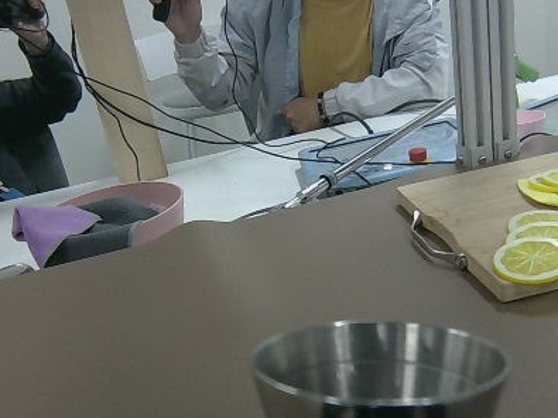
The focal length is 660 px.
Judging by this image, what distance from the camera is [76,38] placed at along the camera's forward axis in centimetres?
119.7

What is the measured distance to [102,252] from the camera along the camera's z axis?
2.499ft

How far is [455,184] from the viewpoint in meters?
0.666

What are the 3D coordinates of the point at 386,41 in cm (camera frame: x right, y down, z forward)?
(24.2, -37.7, 149.0)

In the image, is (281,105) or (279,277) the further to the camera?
(281,105)

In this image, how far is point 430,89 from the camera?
1453mm

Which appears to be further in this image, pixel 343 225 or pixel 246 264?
pixel 343 225

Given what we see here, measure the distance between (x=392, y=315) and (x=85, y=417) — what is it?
0.228 m

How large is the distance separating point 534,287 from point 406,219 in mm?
197

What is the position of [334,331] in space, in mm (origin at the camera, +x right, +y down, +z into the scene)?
(12, 26, 138)

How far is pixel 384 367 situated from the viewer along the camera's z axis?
0.139m

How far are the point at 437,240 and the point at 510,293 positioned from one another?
0.395 feet

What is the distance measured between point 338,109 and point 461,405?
1385 millimetres

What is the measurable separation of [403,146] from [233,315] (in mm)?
638

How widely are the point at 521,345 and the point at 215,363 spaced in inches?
8.48

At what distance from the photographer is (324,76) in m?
1.537

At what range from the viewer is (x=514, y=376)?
1.307 ft

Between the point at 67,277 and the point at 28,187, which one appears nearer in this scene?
the point at 67,277

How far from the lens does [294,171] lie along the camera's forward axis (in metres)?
1.192

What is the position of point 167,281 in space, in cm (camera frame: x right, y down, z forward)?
(-10.3, 6.8, 61.5)

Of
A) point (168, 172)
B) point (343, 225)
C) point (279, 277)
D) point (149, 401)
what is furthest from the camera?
point (168, 172)

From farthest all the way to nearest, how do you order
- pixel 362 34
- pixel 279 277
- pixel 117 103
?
pixel 362 34, pixel 117 103, pixel 279 277

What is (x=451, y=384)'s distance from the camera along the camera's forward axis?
128 millimetres
